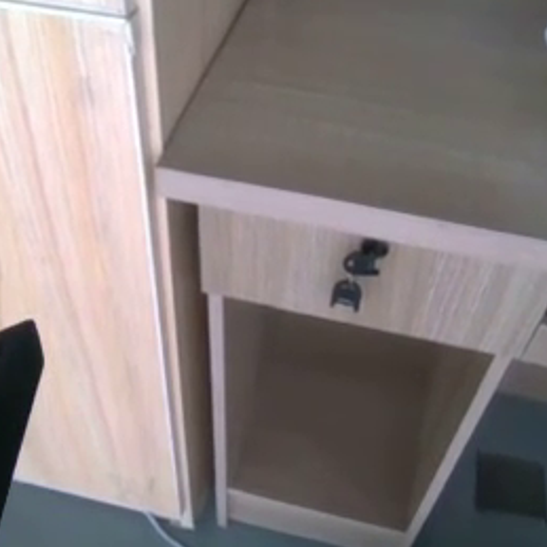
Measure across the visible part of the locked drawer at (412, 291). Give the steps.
True size ≈ 29.2 cm
Opposite edges: (202, 249), (539, 317)
Size in the image = sqrt((539 - 202)^2 + (317 - 249)^2) = 344 px
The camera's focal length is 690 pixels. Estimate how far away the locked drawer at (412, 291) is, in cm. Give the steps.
Depth = focal length * true size / size in the image = 690 * 29.2 / 344 = 58.6 cm
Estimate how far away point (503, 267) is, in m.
0.54
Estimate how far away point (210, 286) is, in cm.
64.3
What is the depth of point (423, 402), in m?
1.09
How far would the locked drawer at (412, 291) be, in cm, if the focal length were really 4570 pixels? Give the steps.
Depth = focal length * true size / size in the image = 4570 * 29.2 / 344 = 387.9 cm
